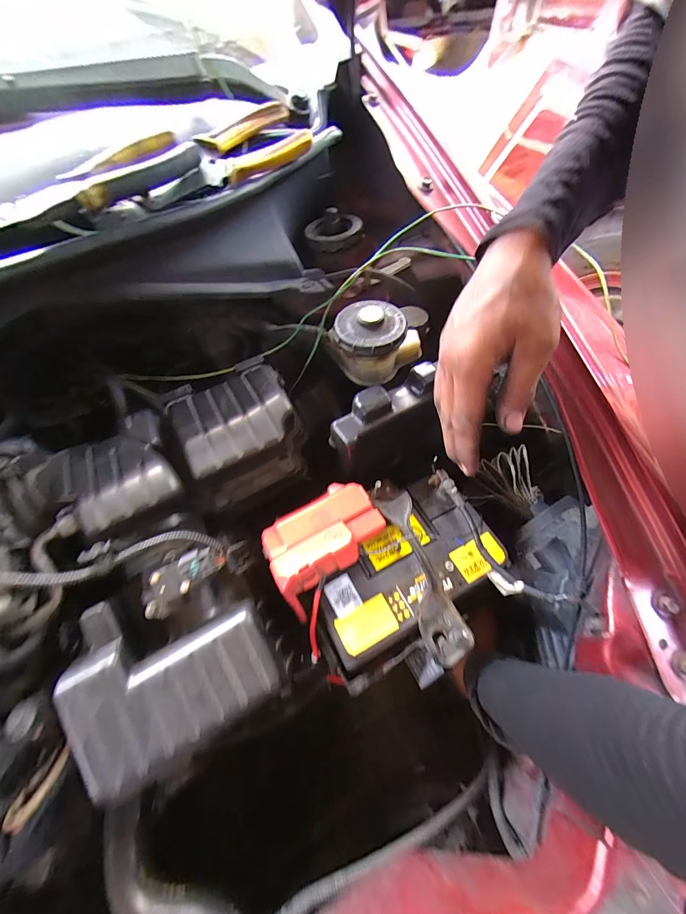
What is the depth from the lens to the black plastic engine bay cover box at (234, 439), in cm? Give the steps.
Edges: (176, 467), (296, 412)
True span across the view: about 13.9 cm
Span in the image = sqrt((296 - 176)^2 + (467 - 412)^2) = 132 px
Focal length: about 340 px
Distance from the camera = focal length * true span / span in the image = 340 * 13.9 / 132 = 35.8 cm
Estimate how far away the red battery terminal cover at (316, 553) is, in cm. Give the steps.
Edges: (275, 584), (379, 511)
True span across the view: about 12.4 cm
Span in the image = sqrt((379 - 275)^2 + (584 - 511)^2) = 127 px
Distance from the camera = focal length * true span / span in the image = 340 * 12.4 / 127 = 33.2 cm
